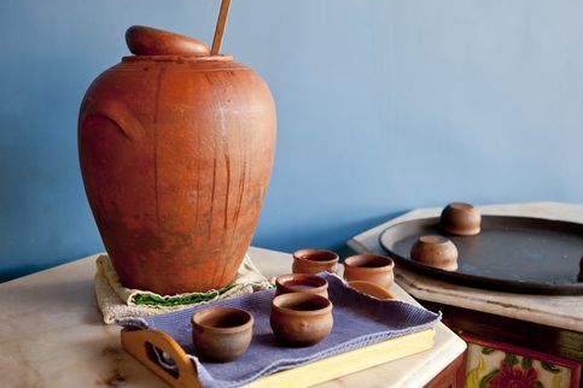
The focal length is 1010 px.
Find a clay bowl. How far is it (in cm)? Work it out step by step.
Pixel: (301, 318)
Edges: (270, 317), (332, 319)
Size in the image = √((332 − 270)² + (319 − 317)²) = 62 px
True size ≈ 8.1 cm
Depth = focal length × true size / size in the image = 1010 × 8.1 / 62 = 132.0 cm
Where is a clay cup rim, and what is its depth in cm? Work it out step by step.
Pixel: (223, 319)
Edges: (192, 318), (254, 321)
Size in the image = √((254 − 192)² + (321 − 318)²) = 62 px
True size ≈ 8.1 cm
Depth = focal length × true size / size in the image = 1010 × 8.1 / 62 = 132.0 cm
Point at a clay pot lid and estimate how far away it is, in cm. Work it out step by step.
Pixel: (163, 42)
Edges: (126, 37), (210, 50)
Size in the image = √((210 − 126)² + (50 − 37)²) = 85 px
True size ≈ 12.6 cm
Depth = focal length × true size / size in the image = 1010 × 12.6 / 85 = 149.7 cm
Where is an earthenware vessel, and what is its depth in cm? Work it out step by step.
Pixel: (175, 162)
Edges: (173, 34), (178, 292)
Size in the image = √((178 − 173)² + (292 − 34)²) = 258 px
True size ≈ 37.4 cm
Depth = focal length × true size / size in the image = 1010 × 37.4 / 258 = 146.4 cm
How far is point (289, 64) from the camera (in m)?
2.005
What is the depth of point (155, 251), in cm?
148.5
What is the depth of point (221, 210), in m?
1.484
